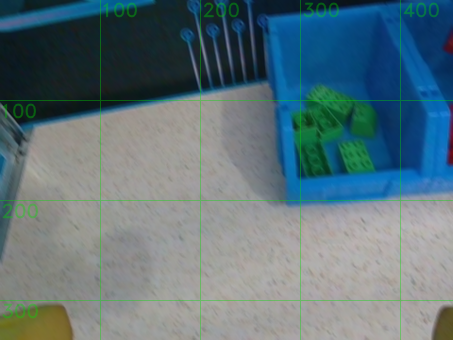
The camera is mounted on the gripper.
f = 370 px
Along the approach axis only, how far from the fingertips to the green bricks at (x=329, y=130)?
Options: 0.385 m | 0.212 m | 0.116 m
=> 0.385 m
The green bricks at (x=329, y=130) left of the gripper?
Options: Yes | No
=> No
